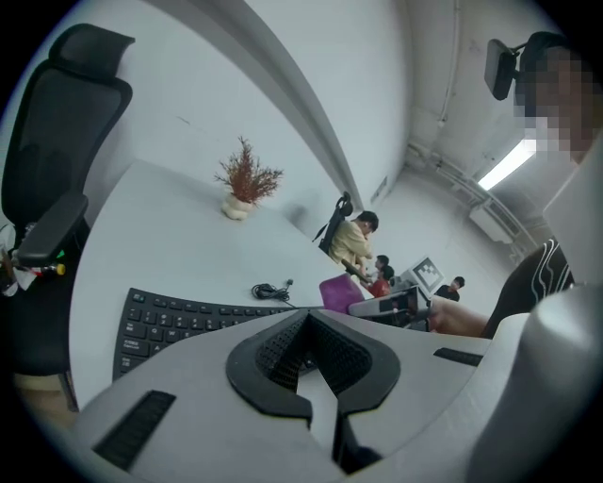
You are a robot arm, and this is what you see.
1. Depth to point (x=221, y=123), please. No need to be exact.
I'd estimate 52 centimetres.
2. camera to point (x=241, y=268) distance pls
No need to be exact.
That's 31 centimetres.
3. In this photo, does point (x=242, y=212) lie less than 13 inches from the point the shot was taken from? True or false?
false
